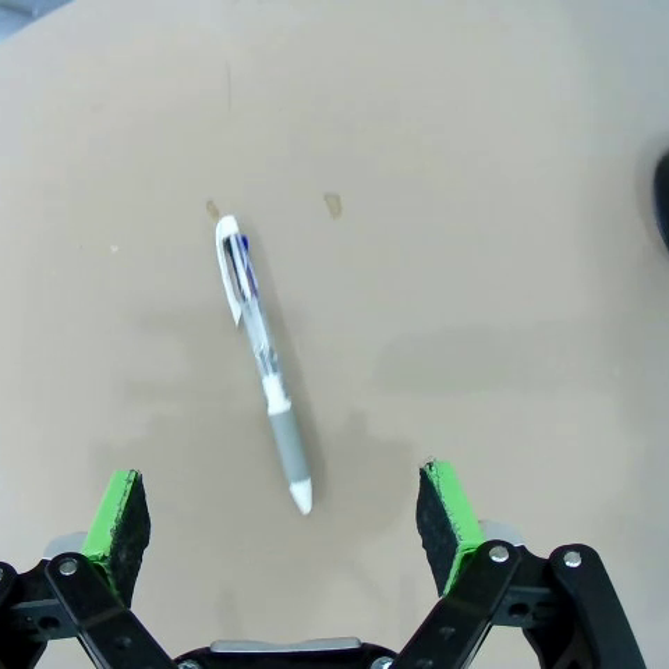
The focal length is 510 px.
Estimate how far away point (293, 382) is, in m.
0.235
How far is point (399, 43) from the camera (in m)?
0.227
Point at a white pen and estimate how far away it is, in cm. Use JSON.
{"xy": [258, 335], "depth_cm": 22.9}
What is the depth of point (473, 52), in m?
0.223
